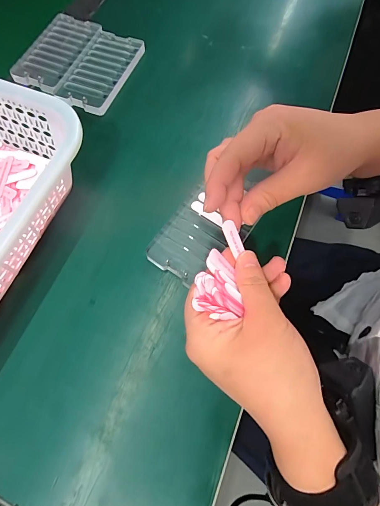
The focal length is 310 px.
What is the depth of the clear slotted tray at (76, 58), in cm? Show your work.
Edge pixels: (33, 42), (126, 81)
Real span ≈ 12.5 cm
Span in pixels = √((126 − 33)² + (81 − 42)²) = 101 px
Distance from the camera = focal length × real span ÷ span in pixels = 310 × 12.5 ÷ 101 = 38.4 cm
